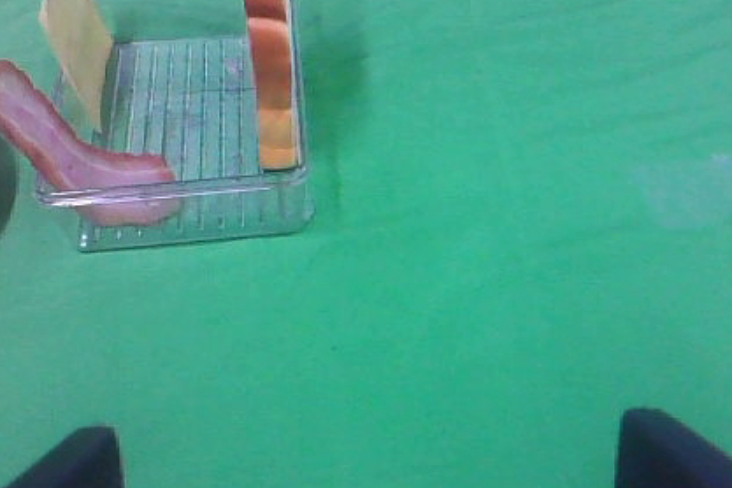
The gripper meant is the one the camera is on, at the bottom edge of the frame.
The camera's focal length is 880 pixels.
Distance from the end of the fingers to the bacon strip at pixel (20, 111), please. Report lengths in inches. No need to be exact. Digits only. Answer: 14
